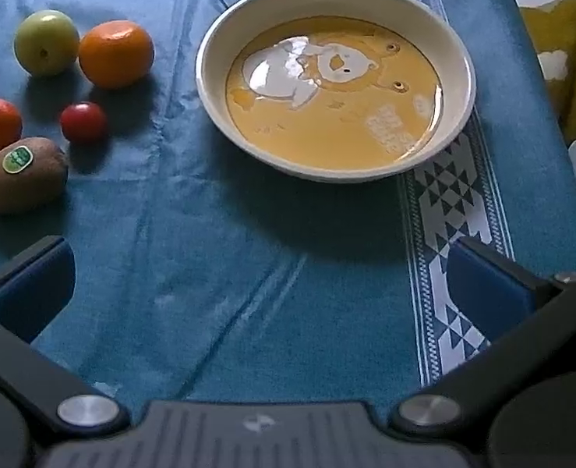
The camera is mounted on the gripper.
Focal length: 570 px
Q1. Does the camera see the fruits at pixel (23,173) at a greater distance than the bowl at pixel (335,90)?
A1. Nope.

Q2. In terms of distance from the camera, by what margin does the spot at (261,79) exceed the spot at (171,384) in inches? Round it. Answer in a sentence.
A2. The distance from the camera to the spot at (261,79) exceeds that to the spot at (171,384) by 4 inches.

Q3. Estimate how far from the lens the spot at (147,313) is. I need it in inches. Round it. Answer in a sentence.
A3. In camera coordinates, the spot at (147,313) has a depth of 13 inches.

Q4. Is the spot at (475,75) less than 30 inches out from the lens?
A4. Yep.

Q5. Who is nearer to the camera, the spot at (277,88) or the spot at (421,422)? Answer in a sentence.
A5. Checking the spot at (277,88) against the spot at (421,422), the one with less depth is the spot at (421,422).

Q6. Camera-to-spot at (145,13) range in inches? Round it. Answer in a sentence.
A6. The range from the camera to the spot at (145,13) is 19 inches.

